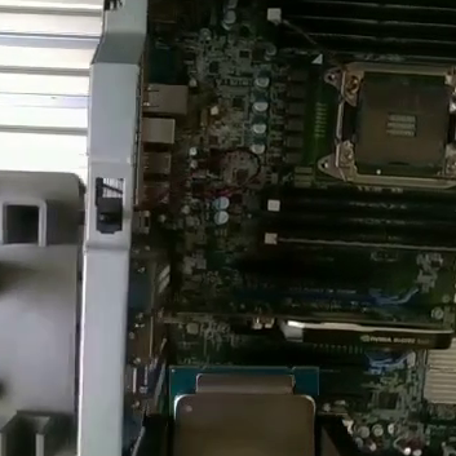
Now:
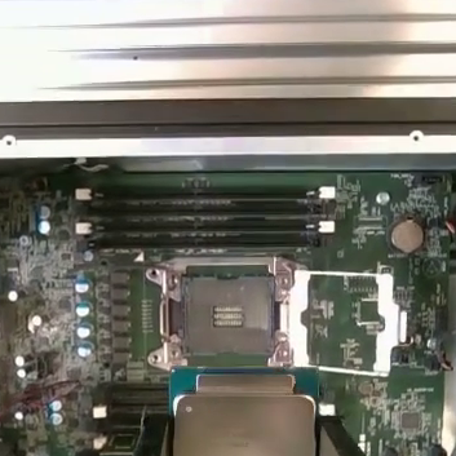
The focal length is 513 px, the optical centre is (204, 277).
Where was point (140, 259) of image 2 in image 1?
[318, 61]
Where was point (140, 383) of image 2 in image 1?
[306, 188]
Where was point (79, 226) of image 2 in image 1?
[271, 12]
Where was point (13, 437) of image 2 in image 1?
[172, 238]
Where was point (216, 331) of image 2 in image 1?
[388, 140]
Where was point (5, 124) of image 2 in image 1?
out of view
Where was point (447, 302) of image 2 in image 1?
out of view
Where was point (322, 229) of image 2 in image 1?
out of view
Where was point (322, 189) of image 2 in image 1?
out of view
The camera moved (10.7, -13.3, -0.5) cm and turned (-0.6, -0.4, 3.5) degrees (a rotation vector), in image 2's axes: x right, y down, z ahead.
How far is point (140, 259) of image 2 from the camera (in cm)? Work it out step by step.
Match in image 1: (318, 61)
Lens distortion: small
Corrected for the turn = (318, 61) rotated by (0.6, 0.4, -3.5) degrees = (309, 48)
Shift in y = 48 − 259 = -211 px
Pixels from centre = 48 − 277 = -229 px
Depth = (focal length × move down − pixels from centre × move ahead) ÷ shift = (513 × (-13.3) − (-229) × (-0.5)) ÷ (-211) = (-6822.9 − 114.5) ÷ (-211) = -6937.4 ÷ (-211) = 32.9 cm
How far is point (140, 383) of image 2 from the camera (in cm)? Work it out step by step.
Match in image 1: (306, 188)
Lens distortion: small
Corrected for the turn = (306, 188) rotated by (0.6, 0.4, -3.5) degrees = (304, 176)
Shift in y = 176 − 383 = -207 px
Pixels from centre = 176 − 277 = -101 px
Depth = (focal length × move down − pixels from centre × move ahead) ÷ shift = (513 × (-13.3) − (-101) × (-0.5)) ÷ (-207) = (-6822.9 − 50.5) ÷ (-207) = -6873.4 ÷ (-207) = 33.2 cm
